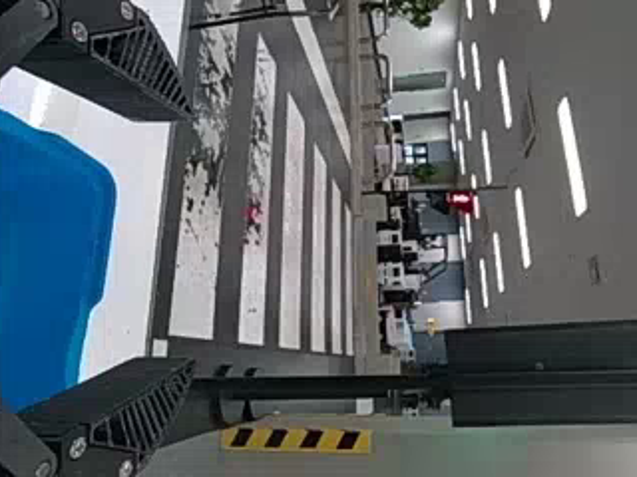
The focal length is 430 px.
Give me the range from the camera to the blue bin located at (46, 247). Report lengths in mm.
381 mm
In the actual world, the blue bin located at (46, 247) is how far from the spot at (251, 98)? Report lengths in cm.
281.6 cm
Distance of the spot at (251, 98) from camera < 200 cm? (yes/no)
no
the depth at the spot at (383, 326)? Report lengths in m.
8.949 m
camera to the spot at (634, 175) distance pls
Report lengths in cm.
302.8 cm
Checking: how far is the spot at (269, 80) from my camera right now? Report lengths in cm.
337.0 cm
